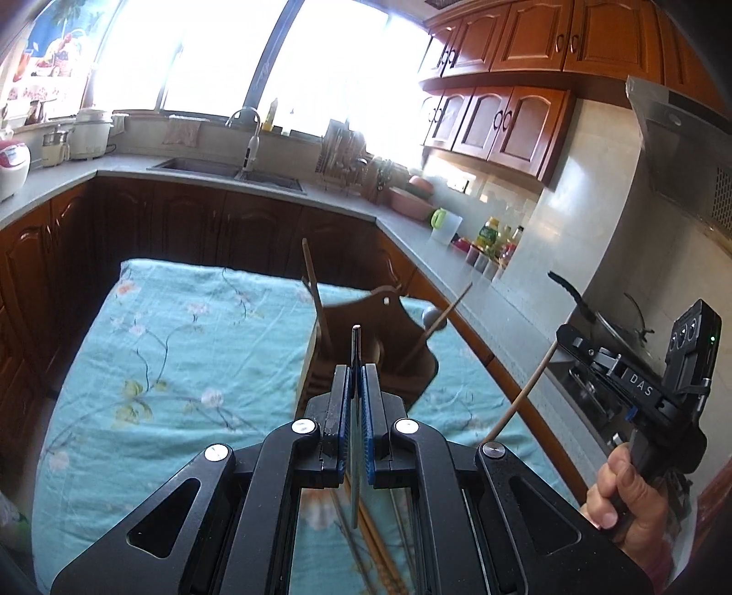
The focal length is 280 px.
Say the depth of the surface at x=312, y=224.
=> 127.4 centimeters
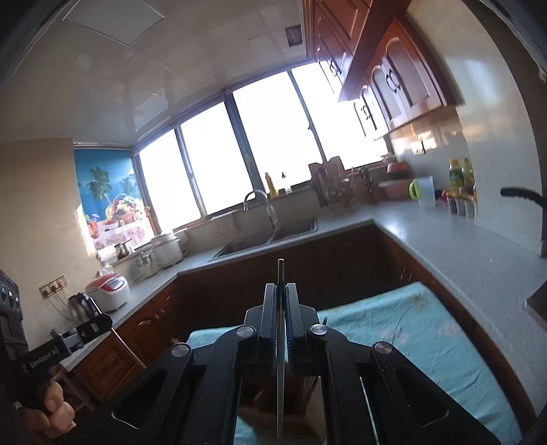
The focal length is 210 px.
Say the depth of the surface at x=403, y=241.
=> 70.7 centimeters
